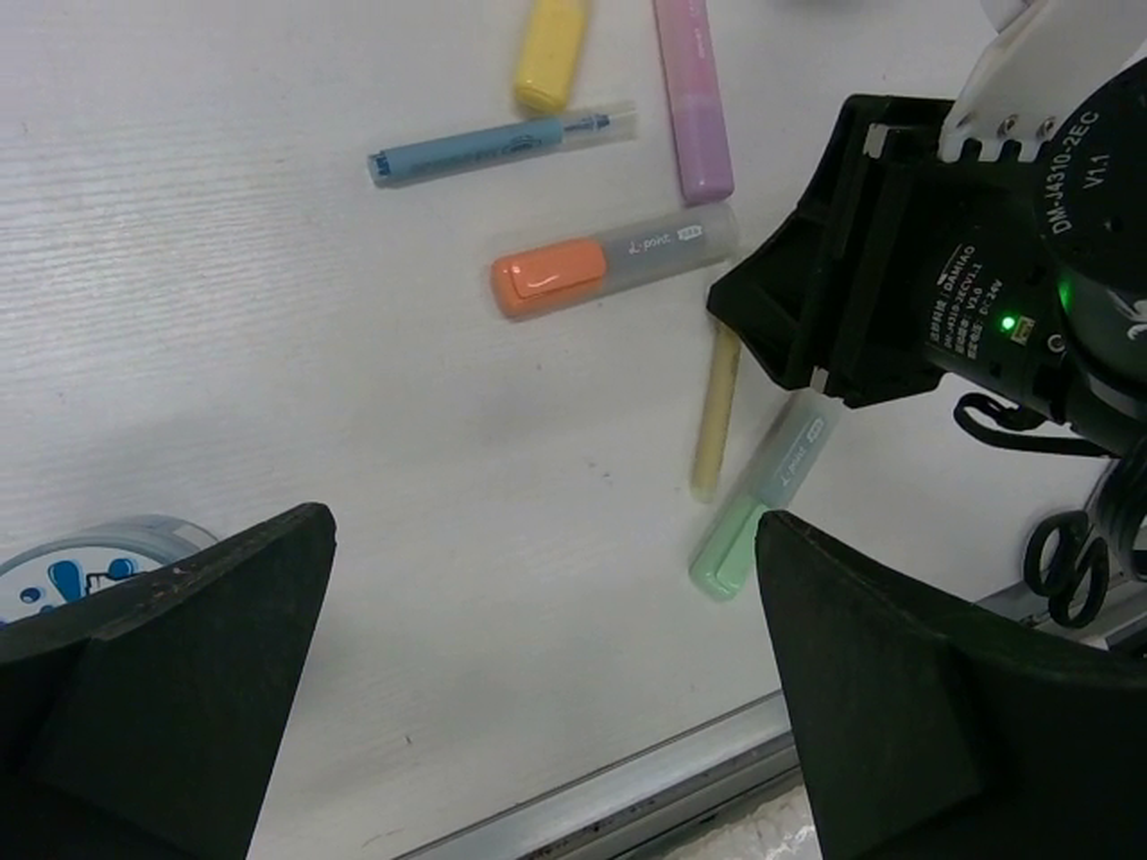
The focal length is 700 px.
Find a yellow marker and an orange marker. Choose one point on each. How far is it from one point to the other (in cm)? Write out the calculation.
Yellow marker: at (551, 52), depth ≈ 28.2 cm
Orange marker: at (579, 269), depth ≈ 28.3 cm
Gap in the image plane ≈ 8.9 cm
Depth gap = 28.3 - 28.2 = 0.1 cm
Distance = √(gap in the image plane² + depth gap²) = √(8.9² + 0.1²) = 8.9 cm
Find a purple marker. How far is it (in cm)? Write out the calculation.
Pixel: (674, 31)
Opposite edges: (671, 103), (718, 96)
Span in the image = √((718 - 671)² + (103 - 96)²) = 48 px
Real span ≈ 2.1 cm
Depth = focal length × real span / span in the image = 700 × 2.1 / 48 = 30.6 cm
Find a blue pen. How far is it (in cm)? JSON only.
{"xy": [592, 126], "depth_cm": 30.0}
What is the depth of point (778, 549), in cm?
13.3
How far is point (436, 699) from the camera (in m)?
0.27
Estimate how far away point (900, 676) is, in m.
0.09
